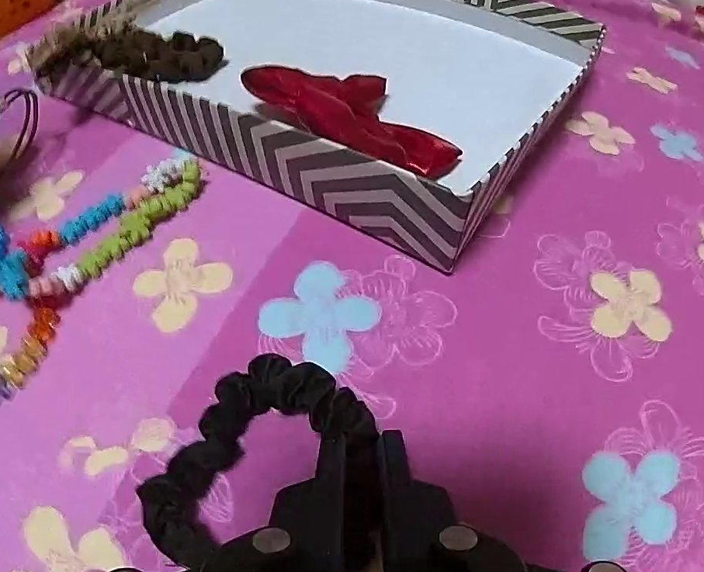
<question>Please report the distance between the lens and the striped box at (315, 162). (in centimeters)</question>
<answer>The depth is 16.3 cm.</answer>
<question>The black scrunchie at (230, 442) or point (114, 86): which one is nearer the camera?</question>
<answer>The black scrunchie at (230, 442).</answer>
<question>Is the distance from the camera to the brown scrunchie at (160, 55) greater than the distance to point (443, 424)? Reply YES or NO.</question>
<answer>YES</answer>
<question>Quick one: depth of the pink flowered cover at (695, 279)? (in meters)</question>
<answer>I'd say 0.167 m.</answer>
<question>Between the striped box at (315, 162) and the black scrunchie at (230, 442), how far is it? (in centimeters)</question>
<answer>Somewhere around 9.6 cm.</answer>
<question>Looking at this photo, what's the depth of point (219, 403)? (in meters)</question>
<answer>0.134 m.</answer>
